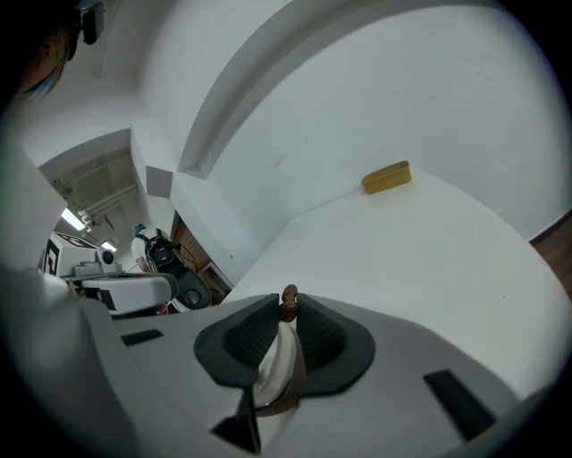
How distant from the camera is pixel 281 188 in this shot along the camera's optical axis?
687mm

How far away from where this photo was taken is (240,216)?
939 millimetres

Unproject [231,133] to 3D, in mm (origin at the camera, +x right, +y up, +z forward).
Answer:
(-314, 521, 634)

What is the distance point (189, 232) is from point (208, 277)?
0.94 m

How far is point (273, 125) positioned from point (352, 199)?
48.1cm

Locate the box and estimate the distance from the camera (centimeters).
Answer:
[387,177], 35.1 centimeters

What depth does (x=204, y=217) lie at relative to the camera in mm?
850

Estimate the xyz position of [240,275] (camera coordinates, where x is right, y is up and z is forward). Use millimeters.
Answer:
(-370, -394, 1012)

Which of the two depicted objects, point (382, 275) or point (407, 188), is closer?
point (382, 275)

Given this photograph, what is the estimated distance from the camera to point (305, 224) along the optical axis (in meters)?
0.55

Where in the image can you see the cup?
(270,365)

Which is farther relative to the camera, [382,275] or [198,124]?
[198,124]

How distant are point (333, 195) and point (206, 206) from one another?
2.768 feet

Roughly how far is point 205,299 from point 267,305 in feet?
5.08

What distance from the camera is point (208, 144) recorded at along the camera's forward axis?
2.397 ft

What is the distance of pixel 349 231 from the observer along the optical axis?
0.32 meters

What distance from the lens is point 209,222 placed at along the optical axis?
86.8cm

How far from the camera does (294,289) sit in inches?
4.42

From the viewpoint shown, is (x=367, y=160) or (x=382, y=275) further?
(x=367, y=160)
